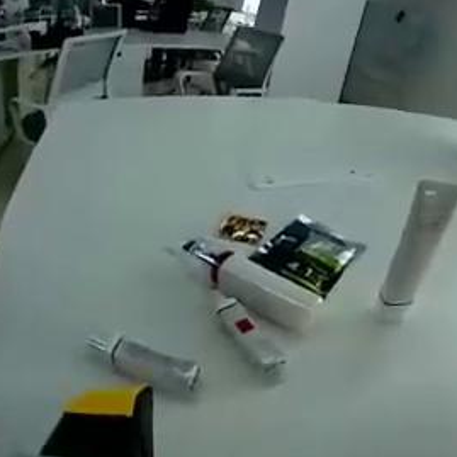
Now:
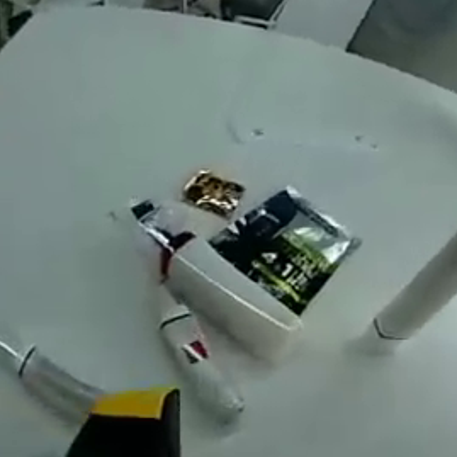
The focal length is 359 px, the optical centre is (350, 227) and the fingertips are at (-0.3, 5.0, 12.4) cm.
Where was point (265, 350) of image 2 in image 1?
[295, 324]
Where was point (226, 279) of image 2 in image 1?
[262, 278]
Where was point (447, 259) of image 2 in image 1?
[413, 225]
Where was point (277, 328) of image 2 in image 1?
[303, 310]
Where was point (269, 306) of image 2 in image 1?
[296, 294]
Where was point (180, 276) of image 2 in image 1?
[227, 280]
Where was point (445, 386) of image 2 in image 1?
[456, 342]
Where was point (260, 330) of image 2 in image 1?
[290, 312]
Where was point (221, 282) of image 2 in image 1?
[258, 280]
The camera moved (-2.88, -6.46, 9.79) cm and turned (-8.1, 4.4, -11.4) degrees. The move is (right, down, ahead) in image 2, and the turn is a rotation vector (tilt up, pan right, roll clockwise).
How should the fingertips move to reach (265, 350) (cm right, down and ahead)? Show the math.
Match in image 1: (295, 324)
Lens distortion: large, but it has little effect on this depth
Without the rotation = (295, 324) rotated by (8.1, -4.4, 11.4) degrees = (255, 257)
Shift in y = 257 - 350 = -93 px
Pixels from centre = 257 - 227 = 30 px
Depth = (focal length * move down - pixels from centre * move ahead) / shift = (359 * (-6.46) - 30 * 9.79) / (-93) = (-2319.14 - 293.7) / (-93) = -2612.84 / (-93) = 28.1 cm
Right of the camera: about -7.0 cm
Down from the camera: about 10.3 cm
From the fingertips = (right, down, depth) - fingertips = (-7.0, 10.3, 28.1) - (-0.3, 5.0, 12.4) = (-6.7, 5.3, 15.7) cm
Between the fingers? no
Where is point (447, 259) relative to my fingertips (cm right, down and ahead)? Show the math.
Match in image 1: (413, 225)
Lens distortion: small
Without the rotation = (413, 225) rotated by (8.1, -4.4, 11.4) degrees = (390, 184)
Shift in y = 184 - 259 = -75 px
Pixels from centre = 184 - 227 = -43 px
Depth = (focal length * move down - pixels from centre * move ahead) / shift = (359 * (-6.46) - (-43) * 9.79) / (-75) = (-2319.14 - (-420.97)) / (-75) = -1898.17 / (-75) = 25.3 cm
Right of the camera: about 7.1 cm
Down from the camera: about 2.3 cm
From the fingertips = (right, down, depth) - fingertips = (7.1, 2.3, 25.3) - (-0.3, 5.0, 12.4) = (7.4, -2.7, 12.9) cm
Between the fingers? no
